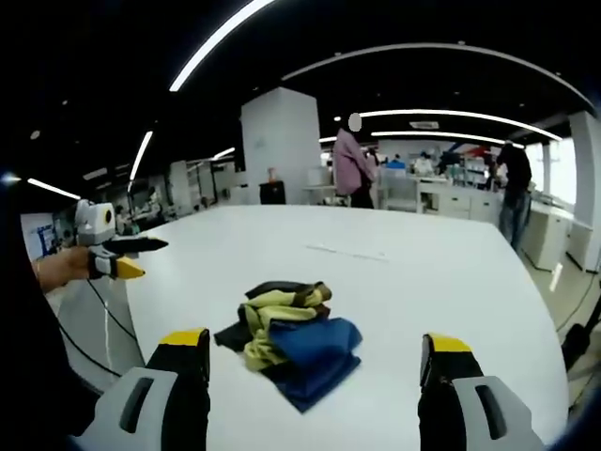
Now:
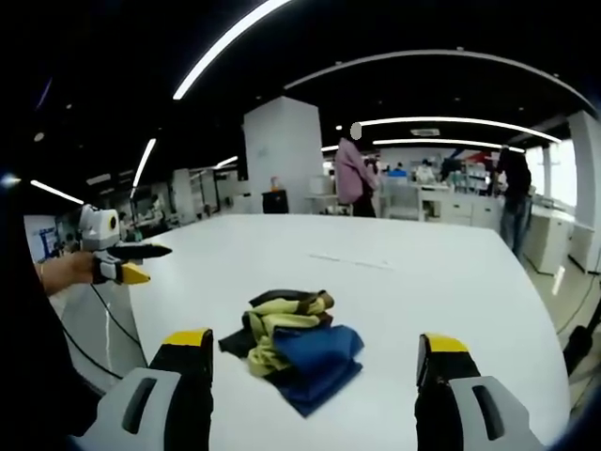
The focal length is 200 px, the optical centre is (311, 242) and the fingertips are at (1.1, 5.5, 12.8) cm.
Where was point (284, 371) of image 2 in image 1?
[280, 365]
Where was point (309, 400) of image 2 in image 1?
[306, 396]
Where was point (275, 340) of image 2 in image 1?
[271, 334]
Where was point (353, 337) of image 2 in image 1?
[351, 330]
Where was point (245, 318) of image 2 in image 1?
[241, 311]
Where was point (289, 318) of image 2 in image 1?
[286, 310]
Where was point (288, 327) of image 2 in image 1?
[284, 320]
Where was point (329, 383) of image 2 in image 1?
[327, 378]
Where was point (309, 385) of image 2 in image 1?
[306, 380]
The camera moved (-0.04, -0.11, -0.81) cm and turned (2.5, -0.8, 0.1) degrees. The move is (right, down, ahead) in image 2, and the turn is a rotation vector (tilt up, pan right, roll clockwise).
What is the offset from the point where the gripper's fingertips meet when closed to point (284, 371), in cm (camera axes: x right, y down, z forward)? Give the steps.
Match in image 1: (280, 365)
Lens distortion: too large to triangulate
Estimated depth ≈ 22.8 cm
Right of the camera ≈ -3.8 cm
Down from the camera ≈ 17.5 cm
Offset = (right, down, depth) - fingertips = (-3.8, 17.5, 22.8) - (1.1, 5.5, 12.8) = (-4.9, 12.0, 10.0) cm
Between the fingers? no
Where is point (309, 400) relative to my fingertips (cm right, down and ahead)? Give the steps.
Match in image 1: (306, 396)
Lens distortion: too large to triangulate
Estimated depth ≈ 18.6 cm
Right of the camera ≈ -0.3 cm
Down from the camera ≈ 19.2 cm
Offset = (right, down, depth) - fingertips = (-0.3, 19.2, 18.6) - (1.1, 5.5, 12.8) = (-1.4, 13.7, 5.8) cm
Between the fingers? no
